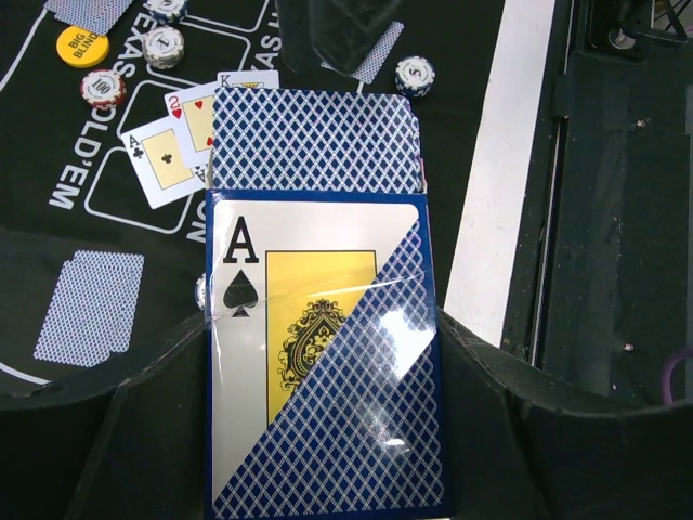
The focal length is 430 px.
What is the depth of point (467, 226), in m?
0.413
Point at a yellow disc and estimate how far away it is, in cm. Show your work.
Position in the image: (82, 46)
Edge pixels: (56, 40), (105, 56)
Apparent span = sqrt((105 - 56)**2 + (56 - 40)**2) = 52 px
True span ~ 5.3 cm
Depth = focal length * true span / apparent span = 430 * 5.3 / 52 = 43.8 cm
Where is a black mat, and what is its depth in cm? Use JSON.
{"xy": [76, 184], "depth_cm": 39.7}
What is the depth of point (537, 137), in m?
0.446
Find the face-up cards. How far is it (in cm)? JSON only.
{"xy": [161, 160], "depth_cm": 40.8}
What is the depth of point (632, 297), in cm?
40.4
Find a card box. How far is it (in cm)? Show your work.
Position in the image: (313, 378)
Edge pixels: (206, 303), (434, 303)
Apparent span = 434 - 206 = 228 px
True span ~ 6.3 cm
Depth = focal length * true span / apparent span = 430 * 6.3 / 228 = 11.9 cm
